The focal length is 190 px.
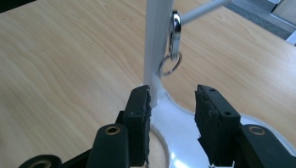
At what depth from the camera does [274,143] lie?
0.060 metres

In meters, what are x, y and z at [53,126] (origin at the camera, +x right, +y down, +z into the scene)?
(-0.122, 0.055, 0.243)

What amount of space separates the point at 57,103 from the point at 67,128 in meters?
0.042

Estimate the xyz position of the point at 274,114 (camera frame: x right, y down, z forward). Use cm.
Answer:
(18.7, 4.5, 26.1)

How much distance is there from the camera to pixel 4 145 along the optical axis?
0.228m

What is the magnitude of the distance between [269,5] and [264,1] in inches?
2.18

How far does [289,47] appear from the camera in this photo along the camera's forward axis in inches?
13.53

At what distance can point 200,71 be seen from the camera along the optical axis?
0.990ft

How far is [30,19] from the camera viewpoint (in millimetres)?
360

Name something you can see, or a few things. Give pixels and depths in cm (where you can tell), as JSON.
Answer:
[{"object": "tall post", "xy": [158, 39], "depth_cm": 15.2}, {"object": "small key ring", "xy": [171, 64]}]

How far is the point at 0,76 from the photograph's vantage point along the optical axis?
0.285m

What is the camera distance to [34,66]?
11.71 inches

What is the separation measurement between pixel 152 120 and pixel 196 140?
0.060m

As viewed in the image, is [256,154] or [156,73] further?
[156,73]

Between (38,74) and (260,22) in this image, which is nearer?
(38,74)

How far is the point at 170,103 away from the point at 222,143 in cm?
17.8

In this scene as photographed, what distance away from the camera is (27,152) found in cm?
22.4

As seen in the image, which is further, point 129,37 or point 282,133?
point 129,37
